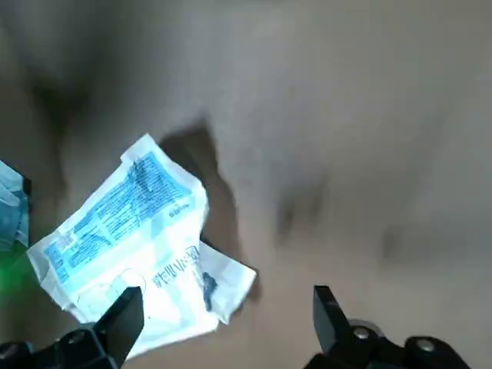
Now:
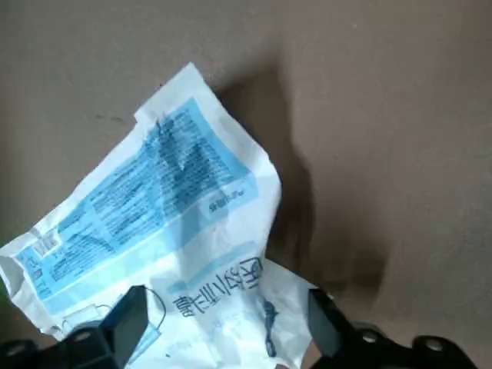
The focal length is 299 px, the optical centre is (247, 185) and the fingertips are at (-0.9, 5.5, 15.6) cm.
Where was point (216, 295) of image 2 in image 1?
[175, 272]
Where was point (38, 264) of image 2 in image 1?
[60, 256]
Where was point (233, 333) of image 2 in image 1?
[187, 297]
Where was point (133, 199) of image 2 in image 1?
[123, 209]
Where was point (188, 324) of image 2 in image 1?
[160, 292]
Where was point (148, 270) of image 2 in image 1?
[133, 257]
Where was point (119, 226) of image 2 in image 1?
[114, 227]
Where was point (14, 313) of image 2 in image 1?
[42, 294]
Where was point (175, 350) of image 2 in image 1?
[153, 313]
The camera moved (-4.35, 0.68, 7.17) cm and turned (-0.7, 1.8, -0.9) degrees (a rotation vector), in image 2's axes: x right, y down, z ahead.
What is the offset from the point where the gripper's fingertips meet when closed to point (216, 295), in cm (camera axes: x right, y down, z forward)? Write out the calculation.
Match in image 1: (175, 272)
Lens distortion: small
With the camera's turn undone = (175, 272) rotated by (0.7, -1.8, 0.9) degrees = (164, 268)
Shift in x = 164 - 216 = -52 px
Pixels from centre = 164 - 247 = -83 px
Depth = (focal length * move right - pixels from centre * move ahead) / shift = (299 * (-4.35) - (-83) * 7.17) / (-52) = (-1300.65 - (-595.11)) / (-52) = -705.54 / (-52) = 13.6 cm
Right of the camera = (x - centre x) * depth / focal length = (216 - 247) * 13.6 / 299 = -1.4 cm
Down from the camera = (y - centre y) * depth / focal length = (295 - 185) * 13.6 / 299 = 5.0 cm
From the fingertips = (right, down, depth) - fingertips = (-1.4, 5.0, 13.6) - (-0.9, 5.5, 15.6) = (-0.5, -0.5, -2.0) cm
Between the fingers? yes
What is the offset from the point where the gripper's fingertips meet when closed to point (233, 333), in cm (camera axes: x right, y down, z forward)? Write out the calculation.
Match in image 1: (187, 297)
Lens distortion: small
With the camera's turn undone = (187, 297) rotated by (0.7, -1.8, 0.9) degrees = (176, 293)
Shift in x = 176 - 233 = -57 px
Pixels from centre = 176 - 247 = -71 px
Depth = (focal length * move right - pixels from centre * move ahead) / shift = (299 * (-4.35) - (-71) * 7.17) / (-57) = (-1300.65 - (-509.07)) / (-57) = -791.58 / (-57) = 13.9 cm
Right of the camera = (x - centre x) * depth / focal length = (233 - 247) * 13.9 / 299 = -0.7 cm
Down from the camera = (y - centre y) * depth / focal length = (333 - 185) * 13.9 / 299 = 6.9 cm
From the fingertips = (right, down, depth) - fingertips = (-0.7, 6.9, 13.9) - (-0.9, 5.5, 15.6) = (0.2, 1.4, -1.7) cm
Between the fingers? maybe
